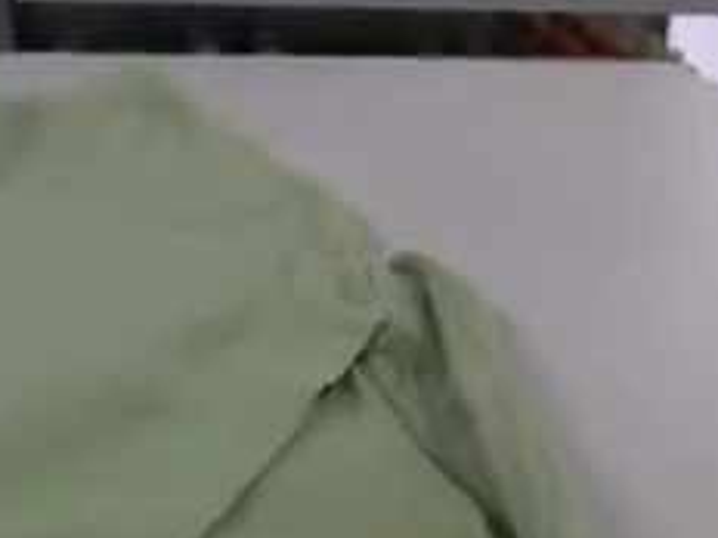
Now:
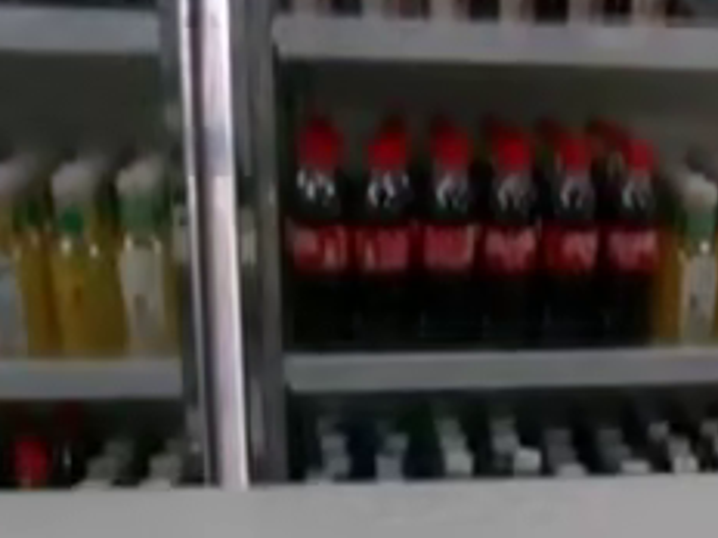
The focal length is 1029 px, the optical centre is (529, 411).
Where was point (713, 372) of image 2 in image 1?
out of view
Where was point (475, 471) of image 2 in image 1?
hidden
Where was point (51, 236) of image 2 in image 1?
out of view
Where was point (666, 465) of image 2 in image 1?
hidden
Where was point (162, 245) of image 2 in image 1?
out of view
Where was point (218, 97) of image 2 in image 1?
out of view
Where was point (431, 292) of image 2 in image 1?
out of view
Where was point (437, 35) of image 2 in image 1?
out of view
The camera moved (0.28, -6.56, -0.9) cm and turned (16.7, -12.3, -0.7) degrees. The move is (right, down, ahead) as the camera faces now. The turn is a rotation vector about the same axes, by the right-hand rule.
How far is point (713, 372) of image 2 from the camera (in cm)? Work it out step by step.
Match in image 1: out of view, so can't triangulate
Depth by eye ≈ 120.4 cm
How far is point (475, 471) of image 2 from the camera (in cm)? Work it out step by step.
Match in image 1: hidden, so can't triangulate
Depth by eye ≈ 126.2 cm
